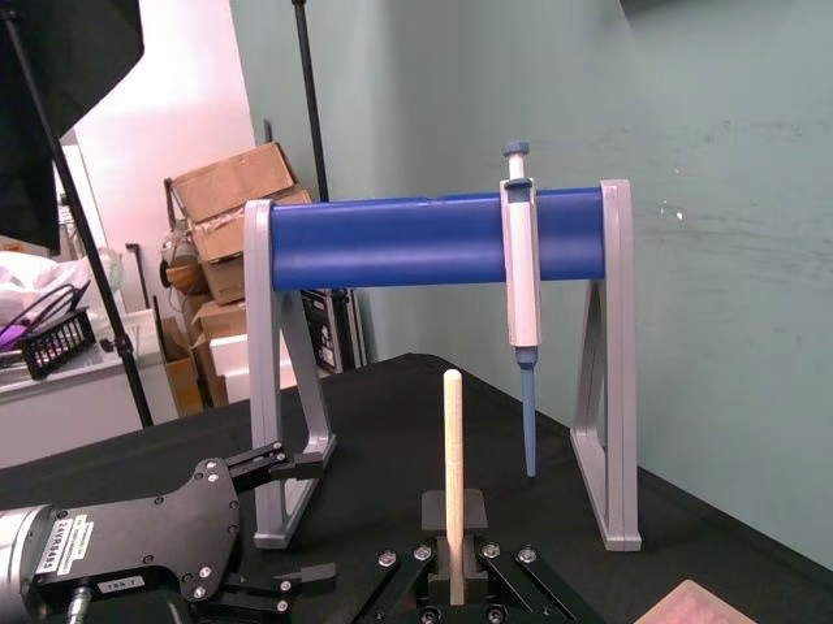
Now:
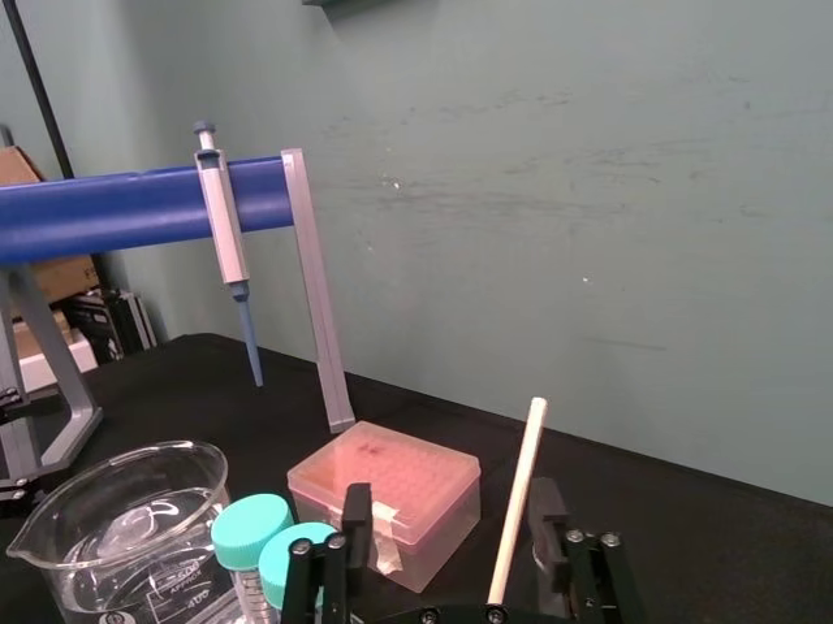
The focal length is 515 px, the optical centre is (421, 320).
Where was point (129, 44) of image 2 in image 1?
[388, 48]
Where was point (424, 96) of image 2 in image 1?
[749, 108]
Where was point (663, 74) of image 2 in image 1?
out of view
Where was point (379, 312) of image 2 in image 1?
hidden
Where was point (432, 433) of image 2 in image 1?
[761, 593]
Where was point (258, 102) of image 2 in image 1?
[515, 107]
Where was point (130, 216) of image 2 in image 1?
[415, 248]
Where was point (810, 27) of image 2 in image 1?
out of view
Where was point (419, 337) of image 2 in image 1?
[671, 398]
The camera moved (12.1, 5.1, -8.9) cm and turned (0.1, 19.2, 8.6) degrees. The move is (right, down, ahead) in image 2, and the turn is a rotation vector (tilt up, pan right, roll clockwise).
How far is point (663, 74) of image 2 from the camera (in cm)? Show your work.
In image 1: out of view, so can't triangulate
Depth by eye: about 56.8 cm
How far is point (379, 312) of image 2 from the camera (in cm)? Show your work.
In image 1: hidden, so can't triangulate
Depth by eye: about 98.4 cm
